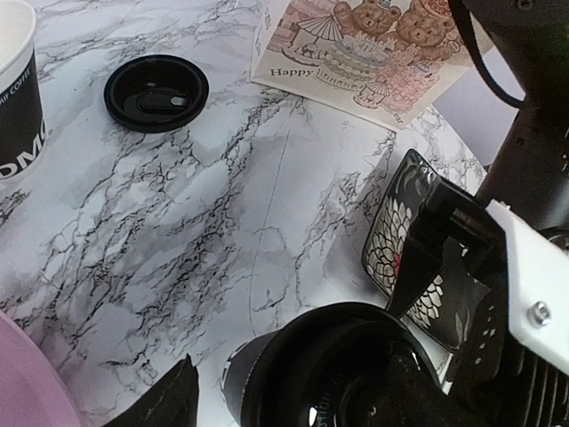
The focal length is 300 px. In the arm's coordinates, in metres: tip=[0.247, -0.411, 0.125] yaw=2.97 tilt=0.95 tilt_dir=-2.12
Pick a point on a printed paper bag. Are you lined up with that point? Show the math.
Printed paper bag: at (376, 60)
Where the gripper would land, going straight down: (292, 375)
Gap right in the picture ≈ 0.118 m
Gap up in the picture ≈ 0.275 m
Picture right, in the arm's axes = (cos(yaw), sin(yaw)) = (cos(2.97), sin(2.97)) = (-0.985, 0.171)
Picture up, in the arm's axes = (-sin(yaw), cos(yaw)) = (-0.171, -0.985)
Move = gap right · picture right + gap up · picture up = 0.118 · (-0.985, 0.171) + 0.275 · (-0.171, -0.985) = (-0.163, -0.251) m
Goal = tip + move = (0.247, -0.411) + (-0.163, -0.251) = (0.084, -0.662) m
Distance to move = √((-0.163)² + (-0.251)²) = 0.299 m
Lined up (within 0.02 m)? 0.299 ≥ 0.02, so no
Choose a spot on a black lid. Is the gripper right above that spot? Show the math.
Black lid: at (156, 92)
Where the gripper would land, going straight down: (292, 375)
Gap right in the picture ≈ -0.078 m
Gap up in the picture ≈ 0.211 m
Picture right, in the arm's axes = (cos(yaw), sin(yaw)) = (cos(2.97), sin(2.97)) = (-0.985, 0.171)
Picture up, in the arm's axes = (-sin(yaw), cos(yaw)) = (-0.171, -0.985)
Move = gap right · picture right + gap up · picture up = -0.078 · (-0.985, 0.171) + 0.211 · (-0.171, -0.985) = (0.041, -0.221) m
Goal = tip + move = (0.247, -0.411) + (0.041, -0.221) = (0.288, -0.632) m
Distance to move = √(0.041² + (-0.221)²) = 0.225 m
Lined up (within 0.02 m)? 0.225 ≥ 0.02, so no
